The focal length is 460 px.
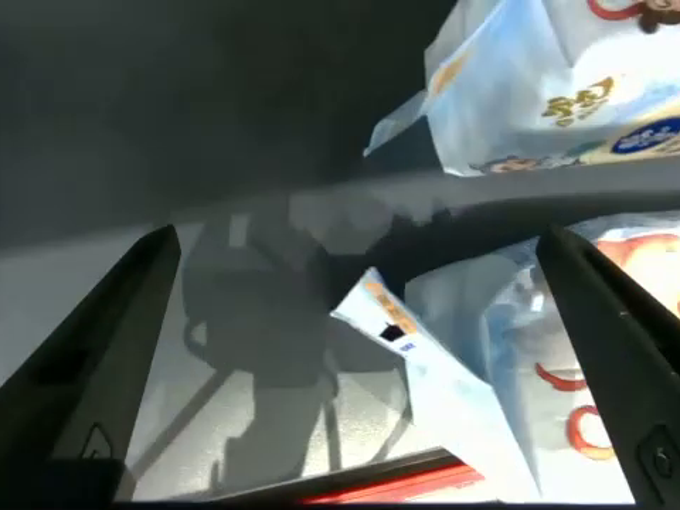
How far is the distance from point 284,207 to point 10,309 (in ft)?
0.443

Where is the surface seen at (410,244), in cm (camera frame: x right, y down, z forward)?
(3.5, -0.5, 23.4)

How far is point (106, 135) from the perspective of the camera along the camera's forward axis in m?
0.232

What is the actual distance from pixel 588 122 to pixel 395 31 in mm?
127

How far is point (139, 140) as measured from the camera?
23.3 cm

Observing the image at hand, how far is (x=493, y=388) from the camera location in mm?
125

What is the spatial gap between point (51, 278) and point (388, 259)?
16.0 centimetres

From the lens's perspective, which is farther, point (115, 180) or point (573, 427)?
point (115, 180)

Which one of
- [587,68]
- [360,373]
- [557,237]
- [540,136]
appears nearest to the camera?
[557,237]

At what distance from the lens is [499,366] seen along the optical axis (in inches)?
4.93

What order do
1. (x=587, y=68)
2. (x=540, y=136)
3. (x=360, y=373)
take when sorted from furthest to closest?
(x=360, y=373), (x=540, y=136), (x=587, y=68)

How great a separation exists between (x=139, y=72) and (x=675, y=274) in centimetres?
24.6

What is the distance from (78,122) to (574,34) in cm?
22.0

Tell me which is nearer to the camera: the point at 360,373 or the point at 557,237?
the point at 557,237

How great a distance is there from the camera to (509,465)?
12.9 cm

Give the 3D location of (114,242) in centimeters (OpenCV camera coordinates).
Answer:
(-10.8, -0.6, 22.1)

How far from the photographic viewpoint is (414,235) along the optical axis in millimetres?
235

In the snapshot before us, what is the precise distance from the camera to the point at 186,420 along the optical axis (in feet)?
0.675

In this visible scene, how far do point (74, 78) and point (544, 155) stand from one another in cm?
23.1

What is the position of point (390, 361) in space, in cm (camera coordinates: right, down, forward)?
(2.4, 5.1, 22.2)

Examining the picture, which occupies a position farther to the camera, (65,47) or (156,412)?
(65,47)

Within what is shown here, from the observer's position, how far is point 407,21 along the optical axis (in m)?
0.260

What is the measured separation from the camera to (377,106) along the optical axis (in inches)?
9.80
